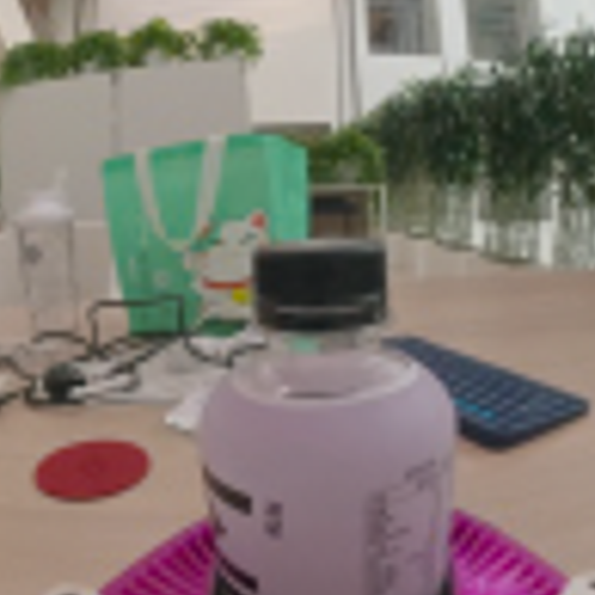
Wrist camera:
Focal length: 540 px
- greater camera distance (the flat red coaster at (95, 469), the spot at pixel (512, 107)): the spot at pixel (512, 107)
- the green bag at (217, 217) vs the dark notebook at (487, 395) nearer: the dark notebook
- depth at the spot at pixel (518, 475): 32 centimeters
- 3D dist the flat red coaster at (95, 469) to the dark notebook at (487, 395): 33 centimeters
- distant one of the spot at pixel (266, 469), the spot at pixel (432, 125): the spot at pixel (432, 125)
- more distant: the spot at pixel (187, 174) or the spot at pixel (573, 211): the spot at pixel (573, 211)
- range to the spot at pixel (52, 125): 284 centimeters
